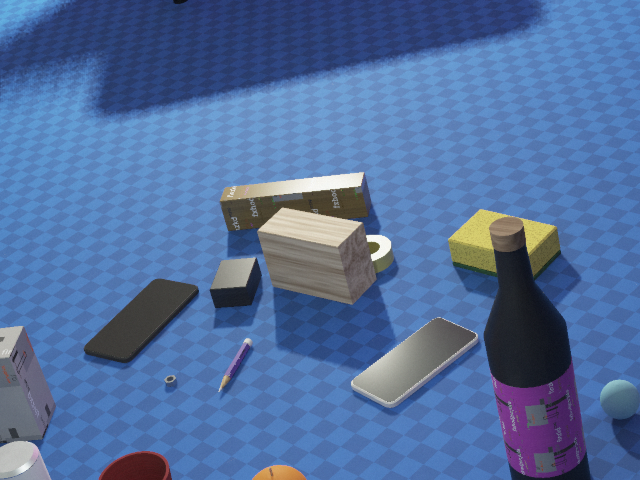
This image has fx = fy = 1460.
Prompt: Using depth, how far is point (x=552, y=259) from the block at (x=317, y=255)? A rough figure will do.
Response: 28 cm

Prompt: the phone at (x=141, y=320) or the bottle at (x=532, y=369) nearer to camera
Response: The bottle

Prompt: Range to the block at (x=317, y=255)? A rough figure will do.
Response: 174 cm

Prompt: Please determine how far apart the phone at (x=141, y=320) and point (x=397, y=268) are. A rough figure will do.
Response: 32 cm

Prompt: What's the camera's distance to point (x=397, y=268)? A rough figure will do.
Response: 180 cm

Prompt: Need depth of point (x=323, y=21) from the camera. A rough figure will do.
Response: 247 cm

